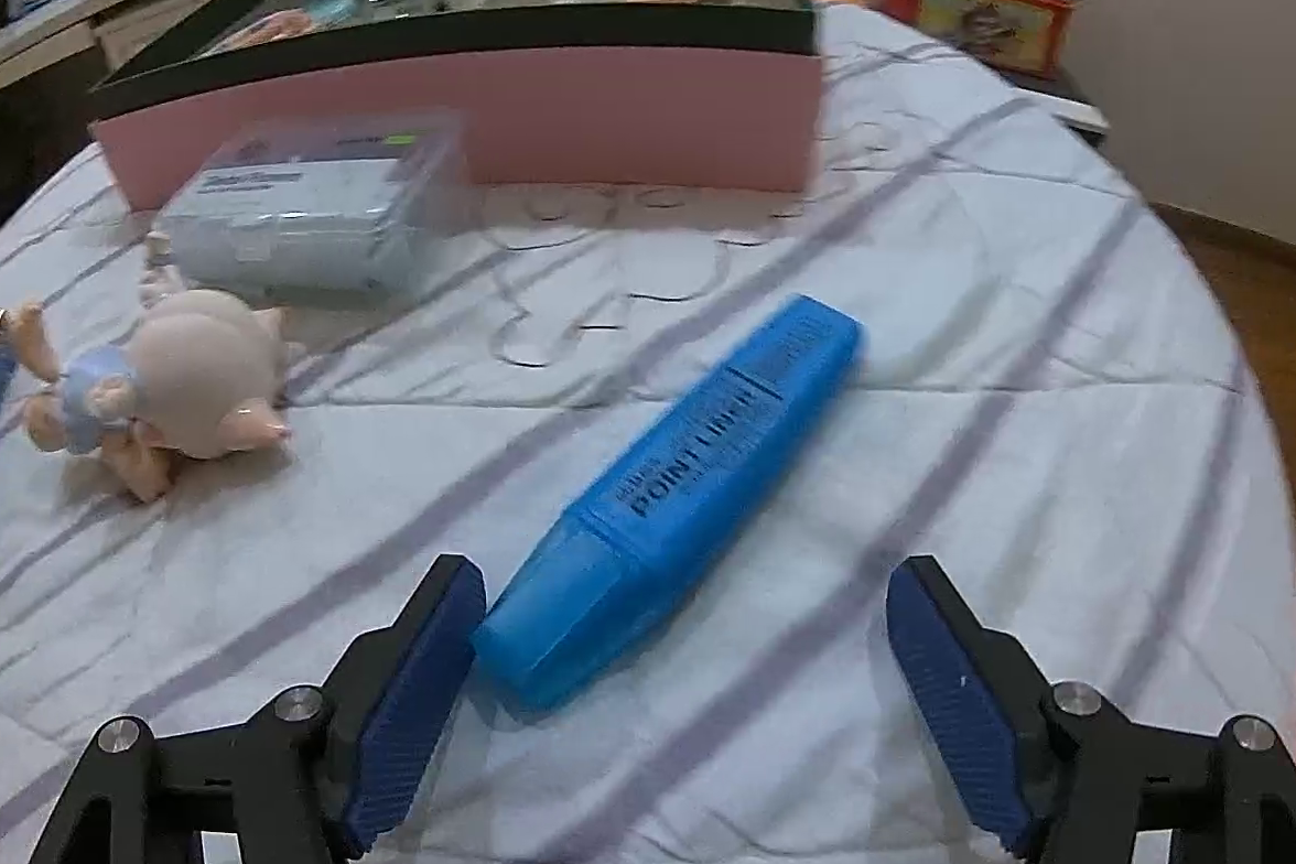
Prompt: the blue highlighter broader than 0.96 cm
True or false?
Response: true

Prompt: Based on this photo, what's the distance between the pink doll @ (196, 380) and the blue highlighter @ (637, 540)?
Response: about 10 cm

